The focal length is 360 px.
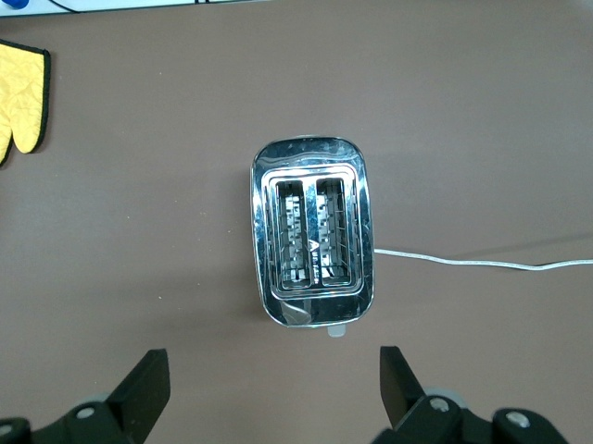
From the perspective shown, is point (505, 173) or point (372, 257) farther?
point (505, 173)

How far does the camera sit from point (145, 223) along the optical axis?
0.635m

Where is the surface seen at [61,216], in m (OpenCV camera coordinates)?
(-0.421, -0.012, 0.631)

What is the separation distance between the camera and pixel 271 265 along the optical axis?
1.516 feet

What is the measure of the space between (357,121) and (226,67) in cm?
25.1

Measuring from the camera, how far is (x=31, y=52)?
0.613m

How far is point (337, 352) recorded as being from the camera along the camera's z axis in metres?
0.648

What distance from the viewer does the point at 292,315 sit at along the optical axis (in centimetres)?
46.4

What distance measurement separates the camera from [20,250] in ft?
2.064

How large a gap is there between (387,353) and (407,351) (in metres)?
0.556

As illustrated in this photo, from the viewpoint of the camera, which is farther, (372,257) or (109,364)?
(109,364)

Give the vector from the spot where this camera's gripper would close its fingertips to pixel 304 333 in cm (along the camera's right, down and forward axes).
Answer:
(2.1, 13.9, 48.3)

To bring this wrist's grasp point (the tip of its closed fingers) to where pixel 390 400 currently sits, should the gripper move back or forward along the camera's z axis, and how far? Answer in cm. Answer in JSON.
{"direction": "back", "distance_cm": 3.1}

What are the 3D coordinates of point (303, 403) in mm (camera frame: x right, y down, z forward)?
(8, 329, 650)

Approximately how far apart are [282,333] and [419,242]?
296 mm

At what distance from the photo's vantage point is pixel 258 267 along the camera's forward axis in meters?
0.462

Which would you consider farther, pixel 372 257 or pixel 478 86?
pixel 478 86

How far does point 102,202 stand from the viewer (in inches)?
24.92

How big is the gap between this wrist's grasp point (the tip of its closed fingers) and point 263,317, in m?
0.496

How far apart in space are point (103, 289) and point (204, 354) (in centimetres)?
21.5

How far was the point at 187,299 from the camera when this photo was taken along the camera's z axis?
2.100ft

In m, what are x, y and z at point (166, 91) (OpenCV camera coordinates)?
(-0.235, -0.235, 0.633)

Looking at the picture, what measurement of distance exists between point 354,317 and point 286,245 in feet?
0.423

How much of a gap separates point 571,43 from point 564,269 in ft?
1.337

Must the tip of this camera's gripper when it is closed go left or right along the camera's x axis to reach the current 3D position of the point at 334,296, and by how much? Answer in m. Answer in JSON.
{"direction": "right", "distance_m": 0.056}
